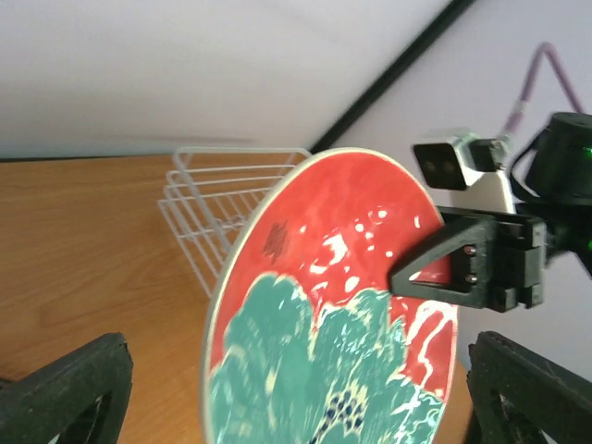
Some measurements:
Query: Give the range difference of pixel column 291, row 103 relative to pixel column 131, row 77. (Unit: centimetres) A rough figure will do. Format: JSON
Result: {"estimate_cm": 28}
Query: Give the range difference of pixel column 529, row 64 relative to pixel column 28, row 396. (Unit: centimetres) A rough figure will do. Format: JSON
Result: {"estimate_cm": 64}
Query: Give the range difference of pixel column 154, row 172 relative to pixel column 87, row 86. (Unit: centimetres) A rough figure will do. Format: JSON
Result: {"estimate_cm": 15}
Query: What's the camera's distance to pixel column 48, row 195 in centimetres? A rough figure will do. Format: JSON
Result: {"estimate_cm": 44}
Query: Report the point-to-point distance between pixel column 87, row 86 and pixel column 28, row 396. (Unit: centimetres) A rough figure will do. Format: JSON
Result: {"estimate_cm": 45}
